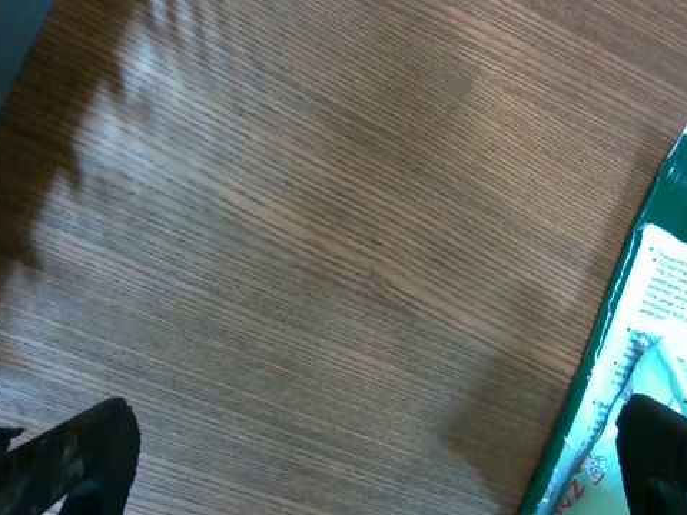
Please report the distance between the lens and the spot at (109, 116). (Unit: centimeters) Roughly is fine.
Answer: Close to 18 centimeters.
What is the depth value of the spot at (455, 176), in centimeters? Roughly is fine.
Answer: I'd estimate 19 centimeters.
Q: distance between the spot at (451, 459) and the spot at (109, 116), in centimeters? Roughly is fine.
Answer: approx 20 centimeters
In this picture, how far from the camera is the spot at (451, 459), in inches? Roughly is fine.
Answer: Roughly 8 inches from the viewpoint.
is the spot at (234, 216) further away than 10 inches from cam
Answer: No.
